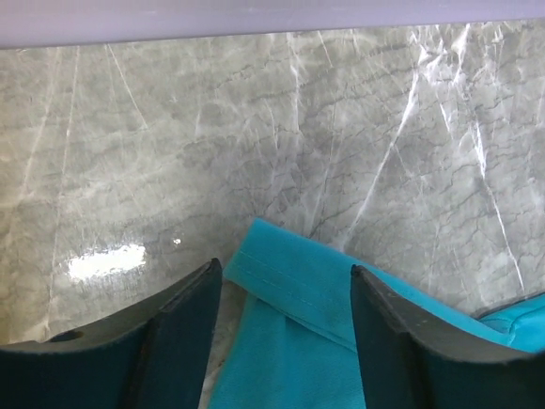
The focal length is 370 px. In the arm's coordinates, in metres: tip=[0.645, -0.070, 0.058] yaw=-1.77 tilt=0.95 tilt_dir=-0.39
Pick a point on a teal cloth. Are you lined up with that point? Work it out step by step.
Teal cloth: at (287, 394)
Going straight down, the gripper lands at: (273, 268)
Offset right in the picture ≈ 0.008 m
Offset up in the picture ≈ -0.062 m
Picture right, in the arm's axes = (cos(yaw), sin(yaw)) = (cos(-1.77), sin(-1.77)) = (-0.198, -0.980)
Picture up, in the arm's axes = (-sin(yaw), cos(yaw)) = (0.980, -0.198)
Move = offset right × picture right + offset up × picture up = 0.008 × (-0.198, -0.980) + (-0.062) × (0.980, -0.198) = (-0.062, 0.004) m
New position = tip + move = (0.645, -0.070) + (-0.062, 0.004) = (0.583, -0.066) m
Length of the move = √((-0.062)² + 0.004²) = 0.062 m
Lined up (within 0.02 m)? 0.062 ≥ 0.02, so no
